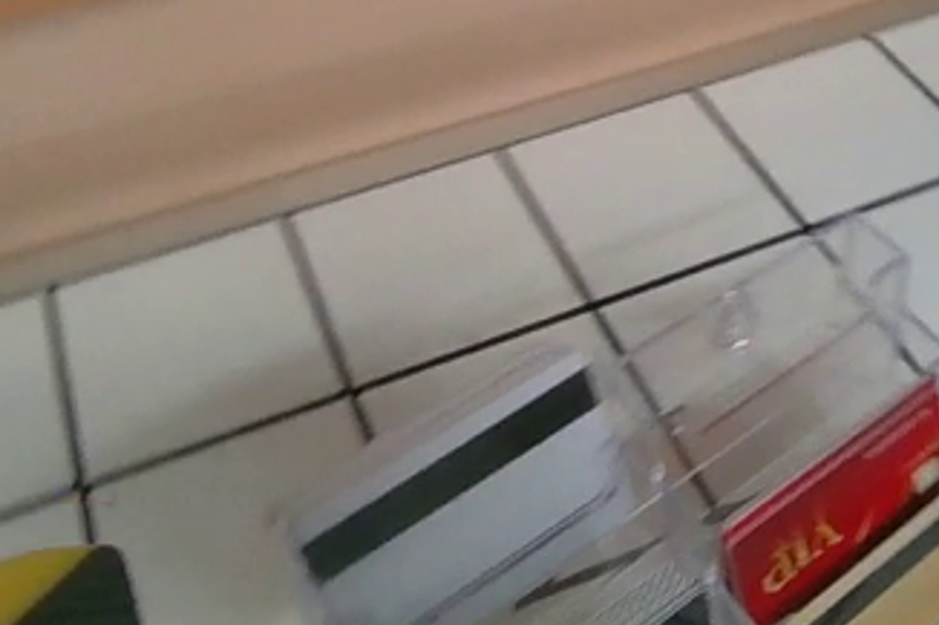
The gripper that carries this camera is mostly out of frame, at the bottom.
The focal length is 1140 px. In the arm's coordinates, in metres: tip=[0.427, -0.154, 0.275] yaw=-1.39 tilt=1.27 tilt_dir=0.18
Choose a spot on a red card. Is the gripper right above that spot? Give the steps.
Red card: pixel (842, 522)
Going straight down, the gripper lands: below the picture
Offset right in the picture ≈ 0.086 m
Offset up in the picture ≈ 0.125 m
Picture right, in the arm's axes = (cos(yaw), sin(yaw)) = (cos(-1.39), sin(-1.39)) = (0.180, -0.984)
Picture up, in the arm's axes = (-sin(yaw), cos(yaw)) = (0.984, 0.180)
Move = offset right × picture right + offset up × picture up = 0.086 × (0.180, -0.984) + 0.125 × (0.984, 0.180) = (0.138, -0.062) m
Target = tip + move = (0.427, -0.154) + (0.138, -0.062) = (0.565, -0.216) m
Length of the move = √(0.138² + (-0.062)²) = 0.151 m
Lined up (within 0.02 m)? 0.151 ≥ 0.02, so no
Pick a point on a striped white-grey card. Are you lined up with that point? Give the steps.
Striped white-grey card: pixel (456, 485)
Going straight down, the gripper lands: below the picture
Offset right in the picture ≈ -0.021 m
Offset up in the picture ≈ 0.109 m
Picture right, in the arm's axes = (cos(yaw), sin(yaw)) = (cos(-1.39), sin(-1.39)) = (0.180, -0.984)
Picture up, in the arm's axes = (-sin(yaw), cos(yaw)) = (0.984, 0.180)
Move = offset right × picture right + offset up × picture up = -0.021 × (0.180, -0.984) + 0.109 × (0.984, 0.180) = (0.103, 0.040) m
Target = tip + move = (0.427, -0.154) + (0.103, 0.040) = (0.530, -0.114) m
Length of the move = √(0.103² + 0.040²) = 0.110 m
Lined up (within 0.02 m)? 0.110 ≥ 0.02, so no
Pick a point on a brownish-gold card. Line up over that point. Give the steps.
Brownish-gold card: pixel (888, 600)
Going straight down, the gripper lands: below the picture
Offset right in the picture ≈ 0.102 m
Offset up in the picture ≈ 0.113 m
Picture right, in the arm's axes = (cos(yaw), sin(yaw)) = (cos(-1.39), sin(-1.39)) = (0.180, -0.984)
Picture up, in the arm's axes = (-sin(yaw), cos(yaw)) = (0.984, 0.180)
Move = offset right × picture right + offset up × picture up = 0.102 × (0.180, -0.984) + 0.113 × (0.984, 0.180) = (0.130, -0.080) m
Target = tip + move = (0.427, -0.154) + (0.130, -0.080) = (0.557, -0.234) m
Length of the move = √(0.130² + (-0.080)²) = 0.153 m
Already lined up (within 0.02 m)? 0.153 ≥ 0.02, so no
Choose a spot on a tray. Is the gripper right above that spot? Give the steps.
Tray: pixel (888, 324)
Going straight down, the gripper lands: below the picture
Offset right in the picture ≈ 0.135 m
Offset up in the picture ≈ 0.241 m
Picture right, in the arm's axes = (cos(yaw), sin(yaw)) = (cos(-1.39), sin(-1.39)) = (0.180, -0.984)
Picture up, in the arm's axes = (-sin(yaw), cos(yaw)) = (0.984, 0.180)
Move = offset right × picture right + offset up × picture up = 0.135 × (0.180, -0.984) + 0.241 × (0.984, 0.180) = (0.261, -0.089) m
Target = tip + move = (0.427, -0.154) + (0.261, -0.089) = (0.688, -0.243) m
Length of the move = √(0.261² + (-0.089)²) = 0.276 m
Lined up (within 0.02 m)? 0.276 ≥ 0.02, so no
